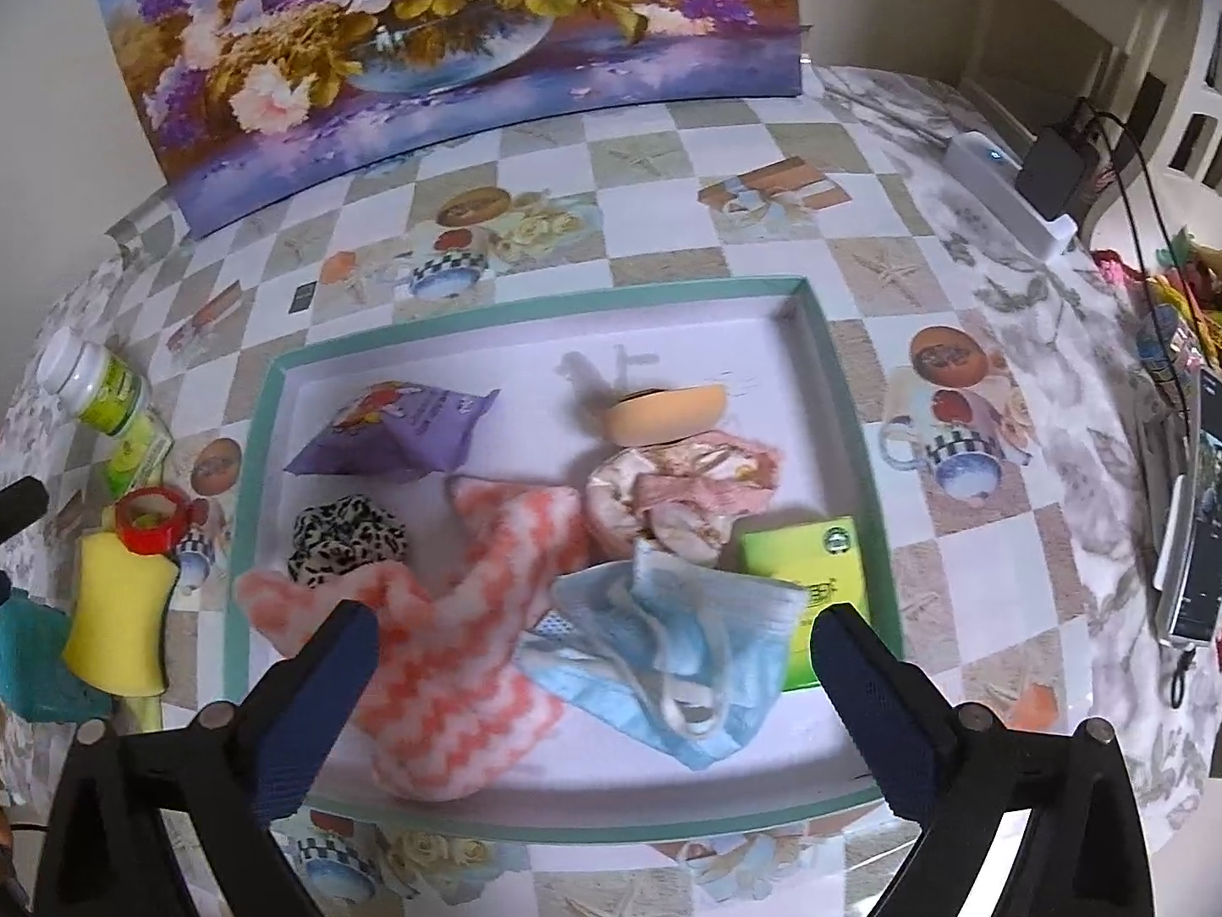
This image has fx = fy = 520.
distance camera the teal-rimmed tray 23.3 cm.
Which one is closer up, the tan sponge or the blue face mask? The blue face mask.
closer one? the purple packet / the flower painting The purple packet.
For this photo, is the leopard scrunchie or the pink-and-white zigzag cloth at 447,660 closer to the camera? The pink-and-white zigzag cloth.
